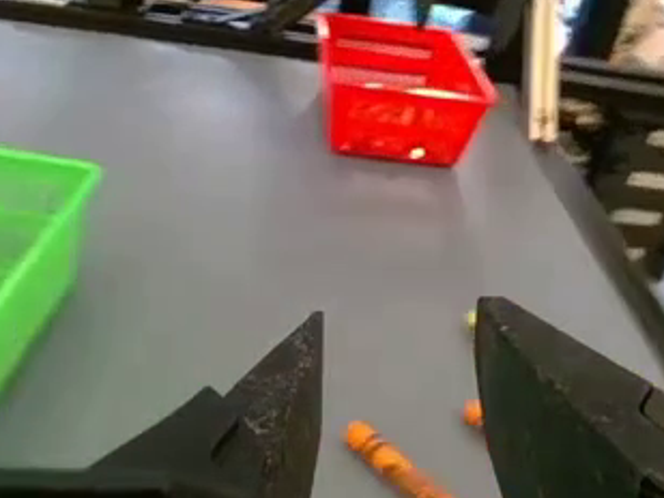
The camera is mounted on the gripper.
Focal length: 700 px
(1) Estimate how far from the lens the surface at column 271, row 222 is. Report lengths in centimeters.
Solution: Approx. 38.6 cm
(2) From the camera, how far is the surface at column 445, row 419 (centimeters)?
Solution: Approx. 28.7 cm
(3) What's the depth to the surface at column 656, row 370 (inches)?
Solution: Approx. 13.2 in
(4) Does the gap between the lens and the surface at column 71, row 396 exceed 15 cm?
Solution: Yes
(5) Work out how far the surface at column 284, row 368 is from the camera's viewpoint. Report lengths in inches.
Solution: Approx. 3.1 in
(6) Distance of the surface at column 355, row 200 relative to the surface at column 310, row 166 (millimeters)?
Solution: Approx. 46 mm
